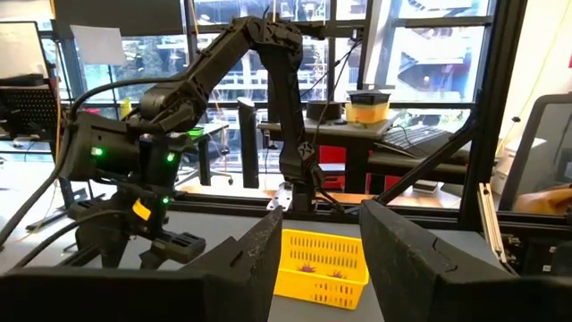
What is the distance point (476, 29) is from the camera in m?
3.09

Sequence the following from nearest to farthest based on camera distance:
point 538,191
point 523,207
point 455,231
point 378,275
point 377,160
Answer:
point 378,275, point 455,231, point 377,160, point 523,207, point 538,191

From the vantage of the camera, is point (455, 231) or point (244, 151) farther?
point (244, 151)

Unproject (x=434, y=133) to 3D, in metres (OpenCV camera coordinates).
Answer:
(0.580, -0.120, 1.142)

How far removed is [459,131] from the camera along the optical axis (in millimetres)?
590

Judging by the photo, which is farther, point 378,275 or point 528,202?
point 528,202

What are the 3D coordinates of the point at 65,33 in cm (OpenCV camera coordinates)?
(-247.3, -144.5, 317.1)

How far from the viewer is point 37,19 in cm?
318.6

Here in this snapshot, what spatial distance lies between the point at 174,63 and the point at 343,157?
3.01 metres

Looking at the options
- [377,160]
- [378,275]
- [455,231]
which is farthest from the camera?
[377,160]

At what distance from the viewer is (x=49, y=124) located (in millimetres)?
2029

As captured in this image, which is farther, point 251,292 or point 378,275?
point 378,275

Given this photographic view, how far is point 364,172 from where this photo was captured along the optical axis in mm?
1036

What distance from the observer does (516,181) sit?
117.0cm

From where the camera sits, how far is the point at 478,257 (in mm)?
528

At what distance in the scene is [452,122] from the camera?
11.075 feet

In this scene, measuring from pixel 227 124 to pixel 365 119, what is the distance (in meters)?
1.84

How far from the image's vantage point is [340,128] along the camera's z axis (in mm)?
1041

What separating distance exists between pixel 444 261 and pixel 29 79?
2.69m

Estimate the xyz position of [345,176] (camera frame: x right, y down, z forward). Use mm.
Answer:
(208, 47, 1058)

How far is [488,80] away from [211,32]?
132.08 inches

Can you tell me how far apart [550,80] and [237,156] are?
2982 millimetres

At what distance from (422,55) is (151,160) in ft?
11.49
